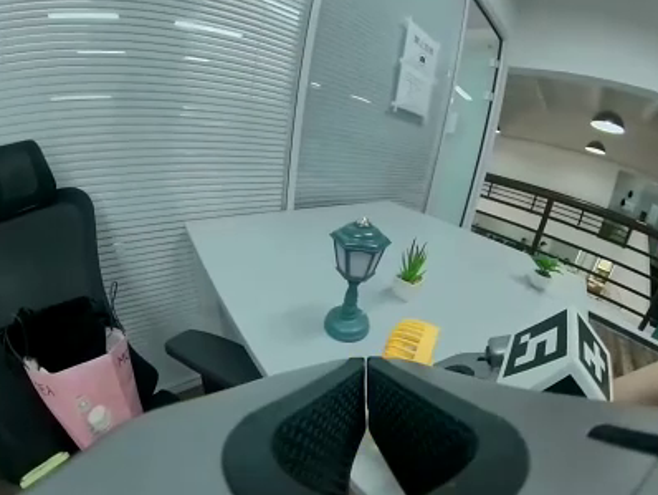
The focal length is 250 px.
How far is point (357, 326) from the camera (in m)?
0.380
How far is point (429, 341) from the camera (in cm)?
18.6
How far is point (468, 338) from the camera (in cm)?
41.3
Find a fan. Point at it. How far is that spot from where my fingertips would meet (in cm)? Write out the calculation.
Where the fingertips would meet: at (381, 354), depth ≈ 11.0 cm
Fan: at (409, 340), depth ≈ 19.2 cm
Ahead = object depth − fingertip depth = 19.2 − 11.0 = 8.2 cm
Right of the fingertips ≈ 2.9 cm
Down from the fingertips ≈ 2.7 cm
Total distance = √(ahead² + right² + down²) = √(8.2² + 2.9² + 2.7²) = 9.1 cm
